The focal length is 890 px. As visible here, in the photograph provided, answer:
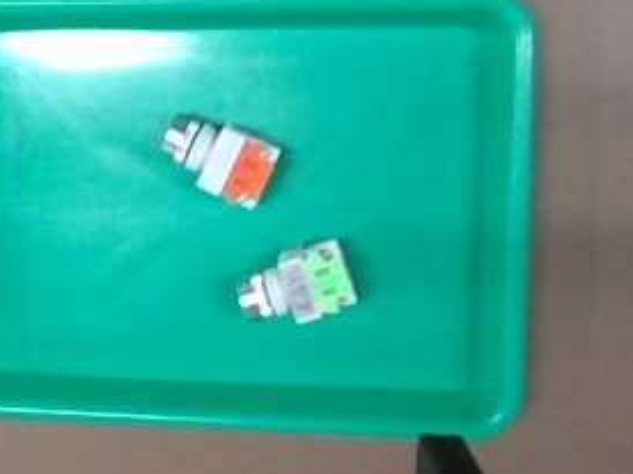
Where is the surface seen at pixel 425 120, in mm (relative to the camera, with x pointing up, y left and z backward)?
(68, -61, -516)

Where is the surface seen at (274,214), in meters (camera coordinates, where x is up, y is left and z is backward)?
(0.014, 0.026, -0.528)

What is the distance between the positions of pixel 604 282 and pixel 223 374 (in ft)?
0.749

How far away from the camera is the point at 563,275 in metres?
0.535

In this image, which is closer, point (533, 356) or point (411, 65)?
point (411, 65)

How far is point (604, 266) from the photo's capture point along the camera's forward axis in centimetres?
53.4

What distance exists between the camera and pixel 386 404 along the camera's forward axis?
0.540 metres

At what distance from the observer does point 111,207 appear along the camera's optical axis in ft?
1.730

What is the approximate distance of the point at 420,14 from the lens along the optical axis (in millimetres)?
490

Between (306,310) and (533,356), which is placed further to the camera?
(533,356)

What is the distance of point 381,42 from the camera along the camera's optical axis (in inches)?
19.94

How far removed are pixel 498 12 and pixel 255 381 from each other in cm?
25.7

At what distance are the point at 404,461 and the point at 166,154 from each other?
0.233 metres

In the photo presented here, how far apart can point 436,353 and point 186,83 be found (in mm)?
217

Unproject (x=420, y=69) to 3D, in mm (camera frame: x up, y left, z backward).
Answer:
(96, -58, -510)

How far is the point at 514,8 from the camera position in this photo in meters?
0.478

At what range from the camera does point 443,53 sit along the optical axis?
50.8cm

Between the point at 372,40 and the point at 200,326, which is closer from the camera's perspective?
the point at 372,40

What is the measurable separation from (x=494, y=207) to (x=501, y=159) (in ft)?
0.091

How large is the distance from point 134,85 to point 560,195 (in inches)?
10.00

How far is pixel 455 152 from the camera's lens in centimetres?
52.0
